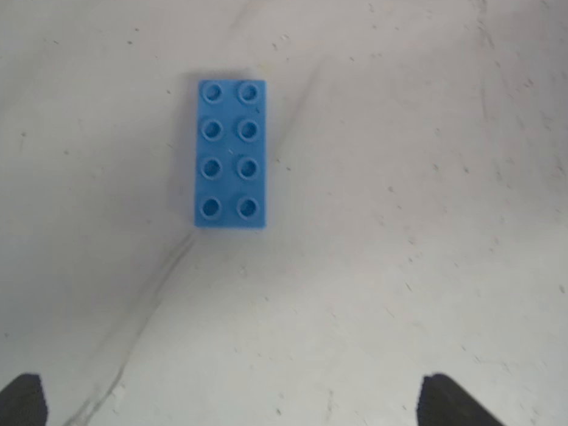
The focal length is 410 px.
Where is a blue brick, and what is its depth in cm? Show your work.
Position in the image: (232, 101)
Opposite edges: (230, 227), (231, 79)
Size in pixels = √((231 - 230)² + (227 - 79)²) = 148 px
Actual size ≈ 6.3 cm
Distance = focal length × actual size / size in pixels = 410 × 6.3 / 148 = 17.5 cm
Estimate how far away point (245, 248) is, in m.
0.195
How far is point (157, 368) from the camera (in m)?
0.187
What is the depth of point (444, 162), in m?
0.200
